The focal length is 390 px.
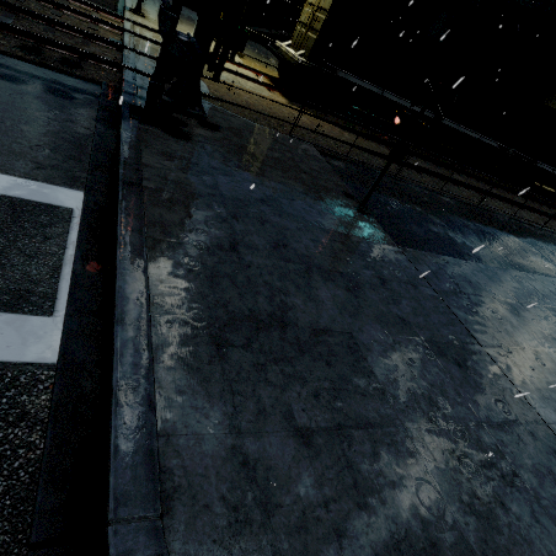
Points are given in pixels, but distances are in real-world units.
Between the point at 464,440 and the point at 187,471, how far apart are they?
307 cm

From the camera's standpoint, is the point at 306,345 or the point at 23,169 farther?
the point at 23,169

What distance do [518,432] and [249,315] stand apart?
11.5ft

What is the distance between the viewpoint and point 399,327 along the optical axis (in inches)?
221

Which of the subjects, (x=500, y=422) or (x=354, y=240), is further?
(x=354, y=240)

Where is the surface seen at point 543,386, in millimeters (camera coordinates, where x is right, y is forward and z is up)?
(3848, 6096, -1557)

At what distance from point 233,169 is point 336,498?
579cm

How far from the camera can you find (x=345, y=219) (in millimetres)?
7855

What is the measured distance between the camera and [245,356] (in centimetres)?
394

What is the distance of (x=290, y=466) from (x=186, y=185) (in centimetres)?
439

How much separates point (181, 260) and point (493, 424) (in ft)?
13.6

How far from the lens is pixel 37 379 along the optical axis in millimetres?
3117

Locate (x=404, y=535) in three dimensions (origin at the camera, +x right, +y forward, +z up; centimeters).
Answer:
(97, 328, -199)

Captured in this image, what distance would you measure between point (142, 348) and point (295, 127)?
8986 millimetres

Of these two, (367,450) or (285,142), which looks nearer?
(367,450)

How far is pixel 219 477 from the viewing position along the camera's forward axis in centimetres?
294

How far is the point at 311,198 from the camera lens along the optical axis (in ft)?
26.1

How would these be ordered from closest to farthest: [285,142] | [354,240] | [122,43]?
1. [354,240]
2. [285,142]
3. [122,43]

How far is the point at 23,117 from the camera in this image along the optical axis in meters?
6.02

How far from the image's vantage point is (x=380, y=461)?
3.72 metres

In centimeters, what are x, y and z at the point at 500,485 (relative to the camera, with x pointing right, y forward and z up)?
(218, 418, -203)

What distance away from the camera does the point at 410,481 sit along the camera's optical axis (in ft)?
12.2

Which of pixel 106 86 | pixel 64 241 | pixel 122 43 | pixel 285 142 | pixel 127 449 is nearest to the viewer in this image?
pixel 127 449
